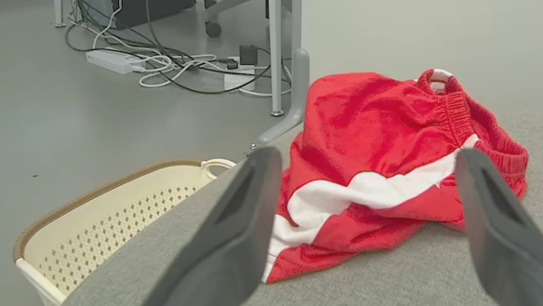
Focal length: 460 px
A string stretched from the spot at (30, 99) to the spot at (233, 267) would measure 165.7 centimeters.
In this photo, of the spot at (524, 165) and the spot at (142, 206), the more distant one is the spot at (142, 206).
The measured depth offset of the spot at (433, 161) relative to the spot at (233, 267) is 27.6 centimeters.
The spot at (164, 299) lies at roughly 7.3 centimeters from the camera.
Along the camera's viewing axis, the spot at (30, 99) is 156.4 centimeters out.
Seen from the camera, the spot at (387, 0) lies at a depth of 88.2 centimeters.
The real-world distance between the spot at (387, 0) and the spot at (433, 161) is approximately 62.2 centimeters.
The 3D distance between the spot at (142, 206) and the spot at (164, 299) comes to 78.7 centimeters.
